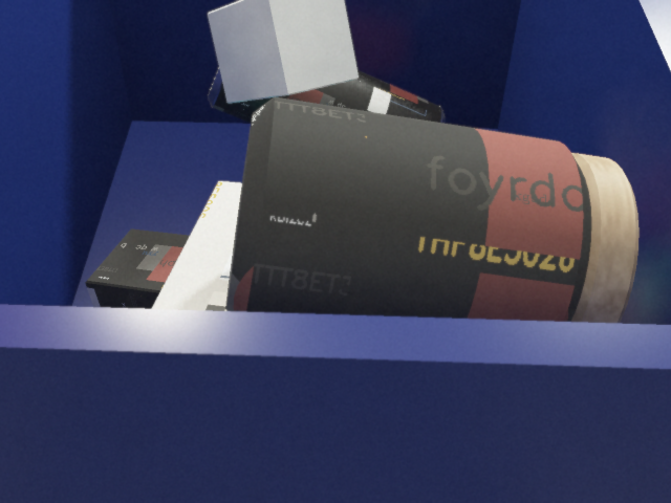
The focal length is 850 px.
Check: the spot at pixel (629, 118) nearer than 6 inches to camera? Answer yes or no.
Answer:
no
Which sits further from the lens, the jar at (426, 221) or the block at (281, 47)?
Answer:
block
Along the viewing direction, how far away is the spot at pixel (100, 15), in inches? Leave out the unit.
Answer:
21.5
